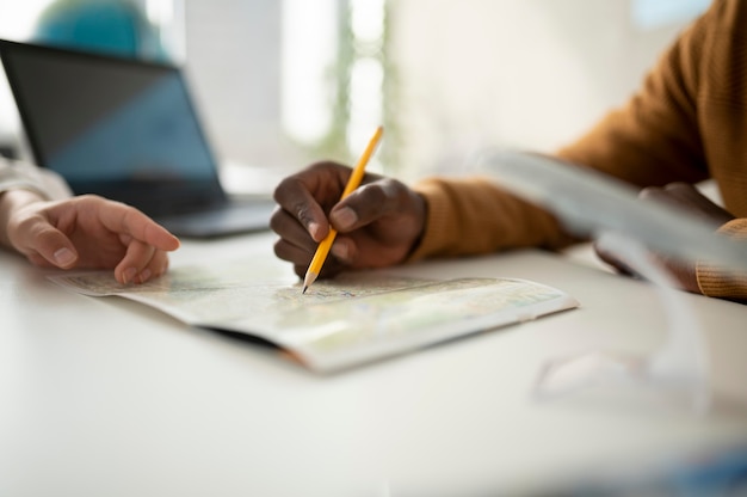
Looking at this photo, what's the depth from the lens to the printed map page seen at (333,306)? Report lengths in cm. 59.3
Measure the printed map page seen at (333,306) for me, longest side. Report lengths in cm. 36.0
